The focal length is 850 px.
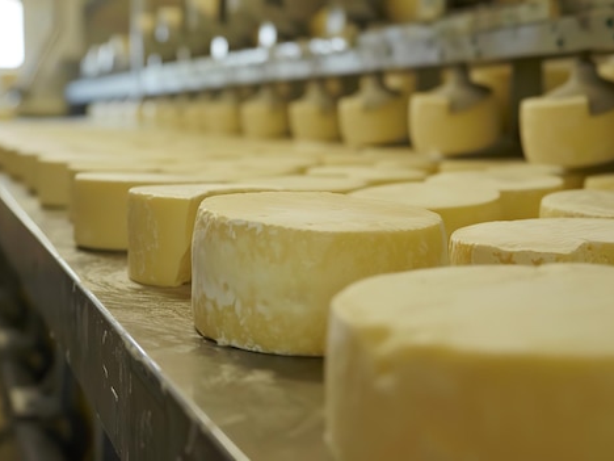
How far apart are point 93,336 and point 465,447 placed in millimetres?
493

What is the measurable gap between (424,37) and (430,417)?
1785mm

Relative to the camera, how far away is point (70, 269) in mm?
1010

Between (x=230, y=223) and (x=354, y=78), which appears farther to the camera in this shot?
(x=354, y=78)

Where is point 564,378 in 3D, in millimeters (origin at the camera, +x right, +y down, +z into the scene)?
(115, 66, 377)

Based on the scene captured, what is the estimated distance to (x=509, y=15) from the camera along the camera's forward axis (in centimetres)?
173

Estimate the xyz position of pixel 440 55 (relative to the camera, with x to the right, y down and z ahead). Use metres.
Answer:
(0.32, -0.41, 2.01)

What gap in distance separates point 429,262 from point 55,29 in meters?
6.94

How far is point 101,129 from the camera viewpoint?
413 cm

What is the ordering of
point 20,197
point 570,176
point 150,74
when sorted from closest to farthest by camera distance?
point 570,176 < point 20,197 < point 150,74

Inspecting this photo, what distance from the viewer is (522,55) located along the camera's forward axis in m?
1.73

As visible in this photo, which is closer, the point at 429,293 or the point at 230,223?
the point at 429,293

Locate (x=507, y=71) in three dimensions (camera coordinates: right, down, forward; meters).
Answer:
(0.55, -0.44, 2.35)

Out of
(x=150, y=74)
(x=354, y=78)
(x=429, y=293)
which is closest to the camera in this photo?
(x=429, y=293)

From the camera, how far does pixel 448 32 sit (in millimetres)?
1973

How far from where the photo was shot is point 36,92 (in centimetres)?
707

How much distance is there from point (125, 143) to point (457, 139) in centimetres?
120

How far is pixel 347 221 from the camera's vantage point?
0.70m

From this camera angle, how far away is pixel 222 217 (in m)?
0.70

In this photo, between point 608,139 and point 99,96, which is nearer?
point 608,139

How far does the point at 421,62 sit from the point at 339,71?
0.53 m

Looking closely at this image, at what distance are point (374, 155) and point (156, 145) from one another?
2.79ft

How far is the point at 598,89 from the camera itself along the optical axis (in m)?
1.50
